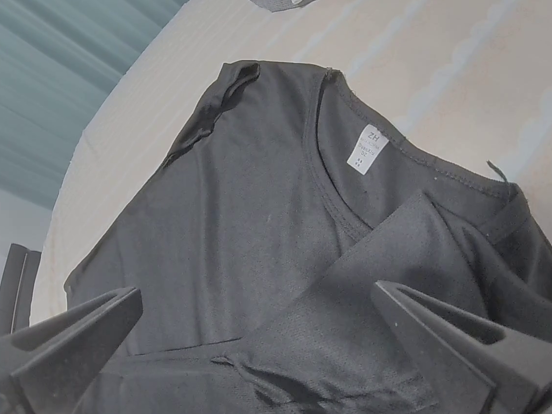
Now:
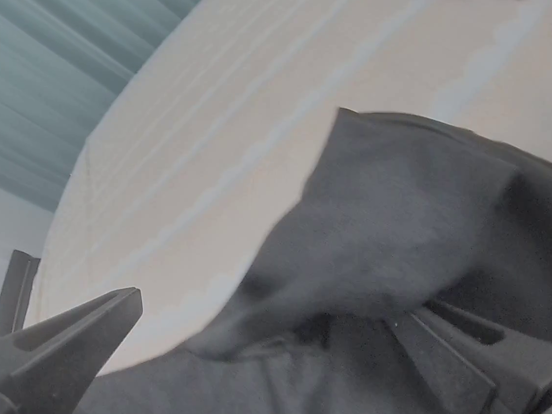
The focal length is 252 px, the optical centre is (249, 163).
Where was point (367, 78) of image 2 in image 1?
[240, 53]
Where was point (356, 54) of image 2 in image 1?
[240, 44]
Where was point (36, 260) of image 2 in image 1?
[34, 252]
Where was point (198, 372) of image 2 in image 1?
[173, 171]
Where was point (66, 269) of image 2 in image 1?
[83, 207]
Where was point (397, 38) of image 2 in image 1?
[255, 35]
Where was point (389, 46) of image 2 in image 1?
[251, 38]
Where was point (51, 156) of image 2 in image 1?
[48, 153]
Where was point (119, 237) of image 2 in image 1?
[130, 157]
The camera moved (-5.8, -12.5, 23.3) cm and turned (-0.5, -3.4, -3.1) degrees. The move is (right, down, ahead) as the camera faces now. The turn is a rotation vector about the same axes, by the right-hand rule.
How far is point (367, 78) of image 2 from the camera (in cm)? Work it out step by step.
Same point in image 1: (240, 53)
Lens distortion: too large to triangulate
Depth by eye ≈ 15.0 cm
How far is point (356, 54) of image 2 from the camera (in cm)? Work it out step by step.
Same point in image 1: (240, 44)
Lens distortion: too large to triangulate
Depth by eye ≈ 16.7 cm
